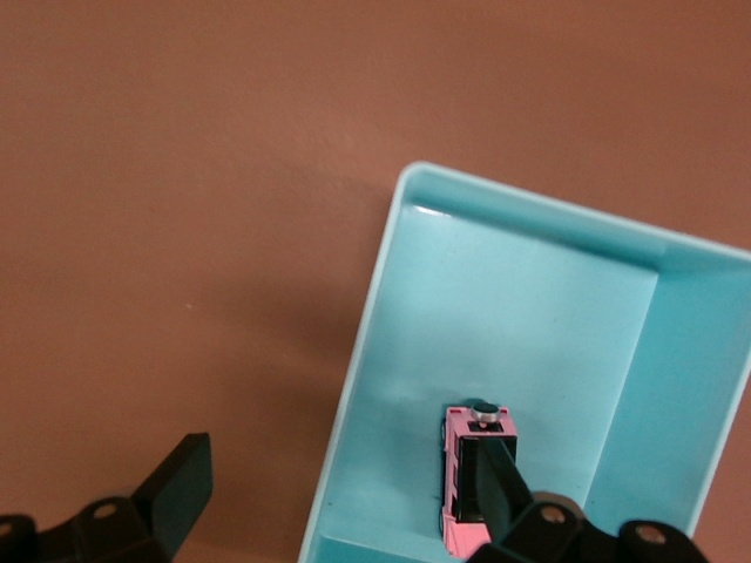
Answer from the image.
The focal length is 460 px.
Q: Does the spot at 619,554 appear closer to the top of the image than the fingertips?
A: No.
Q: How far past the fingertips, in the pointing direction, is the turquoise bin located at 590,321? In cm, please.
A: Around 21.1 centimetres forward.
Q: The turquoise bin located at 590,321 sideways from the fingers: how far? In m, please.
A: It comes to 0.189 metres right.
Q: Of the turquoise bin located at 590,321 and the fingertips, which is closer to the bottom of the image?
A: The fingertips are closer to the bottom edge than the turquoise bin located at 590,321.
